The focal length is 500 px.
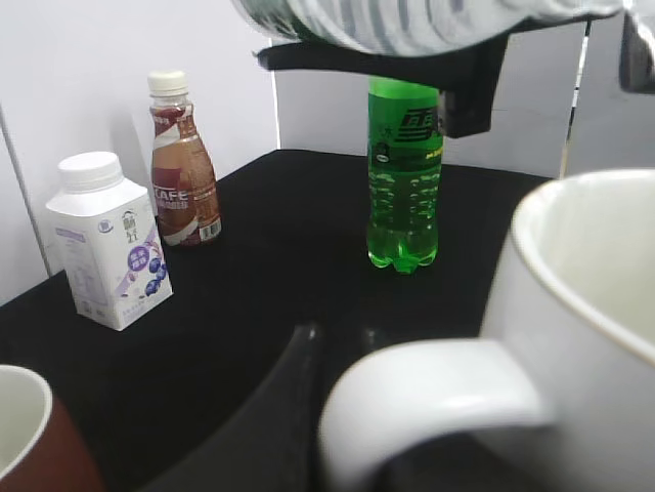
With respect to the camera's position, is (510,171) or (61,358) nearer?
(61,358)

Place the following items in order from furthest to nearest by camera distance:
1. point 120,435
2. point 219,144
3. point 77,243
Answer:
point 219,144
point 77,243
point 120,435

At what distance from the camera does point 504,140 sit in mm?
650

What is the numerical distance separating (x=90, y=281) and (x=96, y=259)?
0.070 ft

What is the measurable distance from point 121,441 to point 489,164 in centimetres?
54.7

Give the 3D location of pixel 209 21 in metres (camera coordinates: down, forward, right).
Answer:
(-0.243, 0.592, -0.138)

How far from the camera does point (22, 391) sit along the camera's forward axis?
221 mm

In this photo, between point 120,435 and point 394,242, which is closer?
point 120,435

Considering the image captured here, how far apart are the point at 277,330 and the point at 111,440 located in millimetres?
127

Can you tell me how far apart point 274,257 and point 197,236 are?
0.08 m

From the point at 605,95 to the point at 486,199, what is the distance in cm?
18.1

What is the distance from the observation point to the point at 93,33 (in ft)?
1.49

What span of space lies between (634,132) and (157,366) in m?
0.56

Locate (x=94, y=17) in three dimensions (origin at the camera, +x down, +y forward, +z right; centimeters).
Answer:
(-18.8, 45.2, -20.7)

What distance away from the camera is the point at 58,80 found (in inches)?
16.93

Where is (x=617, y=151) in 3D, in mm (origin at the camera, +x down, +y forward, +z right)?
(-91, 596, 340)

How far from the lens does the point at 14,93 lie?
39.8 centimetres

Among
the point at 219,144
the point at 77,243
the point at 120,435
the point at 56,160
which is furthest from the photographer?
the point at 219,144

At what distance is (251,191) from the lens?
1.992 feet

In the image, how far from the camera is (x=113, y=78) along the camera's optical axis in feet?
1.58

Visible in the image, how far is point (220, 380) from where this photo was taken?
0.32 m

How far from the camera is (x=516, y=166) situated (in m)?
0.66

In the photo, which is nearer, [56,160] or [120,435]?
[120,435]
